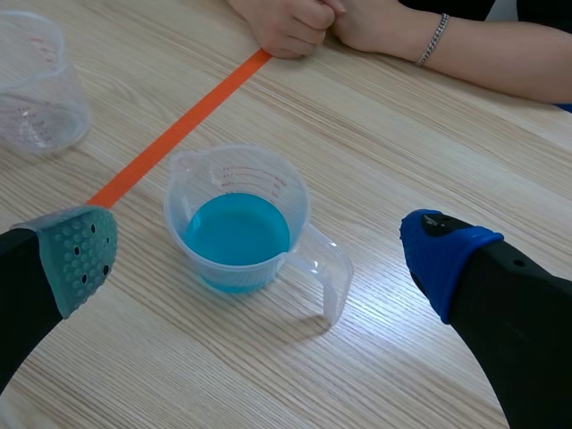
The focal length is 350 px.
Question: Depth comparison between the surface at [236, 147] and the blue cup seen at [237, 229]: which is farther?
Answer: The blue cup seen at [237, 229] is the more distant one.

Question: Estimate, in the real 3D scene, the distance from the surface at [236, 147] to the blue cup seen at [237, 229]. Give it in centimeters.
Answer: Around 7.5 centimeters.

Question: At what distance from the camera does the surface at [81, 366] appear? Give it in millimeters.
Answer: Looks like 243 millimeters.

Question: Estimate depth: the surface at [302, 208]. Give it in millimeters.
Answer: Close to 242 millimeters.

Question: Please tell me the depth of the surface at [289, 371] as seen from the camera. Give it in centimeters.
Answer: It's about 26.0 centimeters away.

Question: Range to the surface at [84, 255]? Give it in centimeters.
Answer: 9.6 centimeters or so.

